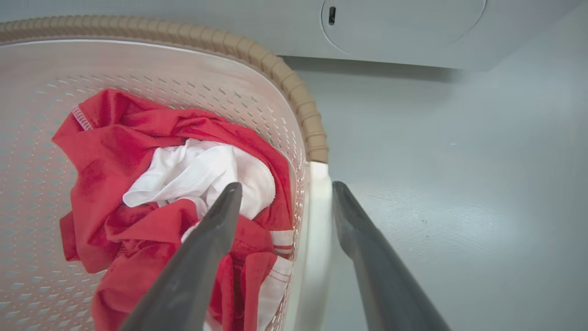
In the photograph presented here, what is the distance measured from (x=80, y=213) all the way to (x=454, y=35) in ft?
1.068

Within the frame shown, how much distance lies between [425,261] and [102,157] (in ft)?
0.949

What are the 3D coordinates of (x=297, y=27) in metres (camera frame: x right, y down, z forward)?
(0.003, -0.129, 0.185)

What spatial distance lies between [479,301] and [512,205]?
0.098 m

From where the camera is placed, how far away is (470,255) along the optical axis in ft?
0.696

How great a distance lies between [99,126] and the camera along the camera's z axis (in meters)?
0.171

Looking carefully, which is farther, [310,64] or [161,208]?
[310,64]

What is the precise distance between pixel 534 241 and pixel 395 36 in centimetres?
23.3

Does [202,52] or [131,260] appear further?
[131,260]

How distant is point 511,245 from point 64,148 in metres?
0.390

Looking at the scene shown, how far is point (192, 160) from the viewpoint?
17.8cm

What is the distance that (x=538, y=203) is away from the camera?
0.209 m

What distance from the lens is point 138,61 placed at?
13.9cm

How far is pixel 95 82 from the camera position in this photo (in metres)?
0.166

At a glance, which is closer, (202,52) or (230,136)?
(202,52)

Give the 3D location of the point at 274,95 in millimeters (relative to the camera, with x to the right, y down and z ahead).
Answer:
(-11, -49, 125)

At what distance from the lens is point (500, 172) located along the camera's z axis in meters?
0.217

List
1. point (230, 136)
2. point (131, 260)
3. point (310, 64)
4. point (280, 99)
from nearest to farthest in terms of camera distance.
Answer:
point (280, 99)
point (131, 260)
point (230, 136)
point (310, 64)

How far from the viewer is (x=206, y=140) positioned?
190mm

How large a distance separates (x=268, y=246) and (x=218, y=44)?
133 mm

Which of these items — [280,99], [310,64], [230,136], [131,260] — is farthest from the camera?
[310,64]

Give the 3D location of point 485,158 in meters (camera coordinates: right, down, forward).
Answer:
(0.192, -0.025, 0.221)

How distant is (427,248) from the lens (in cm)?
21.8
